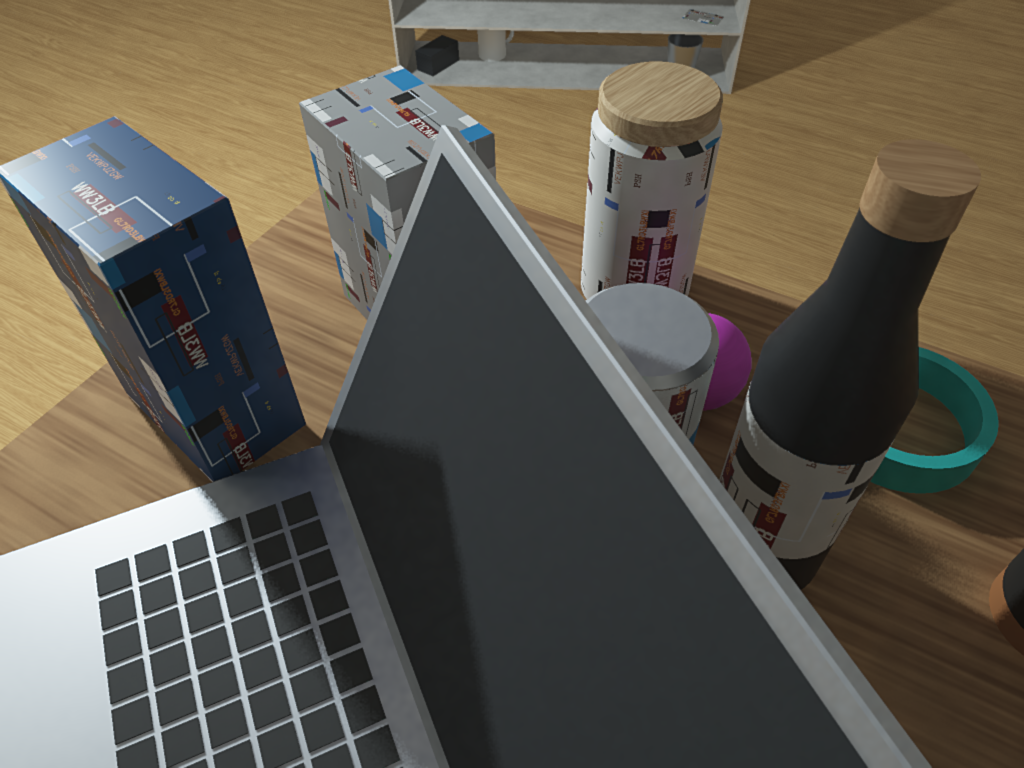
Prompt: Who is nearer to the camera, the bottle at (846,360) or the jar at (649,175)?
Response: the bottle

Prompt: Report the depth value at the box at (161,290). (Unit: cm)
Response: 35.0 centimeters

Prompt: How far apart are the box at (161,290) and the jar at (649,175) in real space, point to point? (Unit: cm)
Response: 25.4 centimeters

Prompt: Estimate the extra distance from the camera to the surface at (425,158) compared with the surface at (770,704). (Unit: cm)
Response: 20.0 centimeters

Prompt: Tell me the distance between the camera and the surface at (207,397). (Unit: cm)
Response: 40.4 centimeters

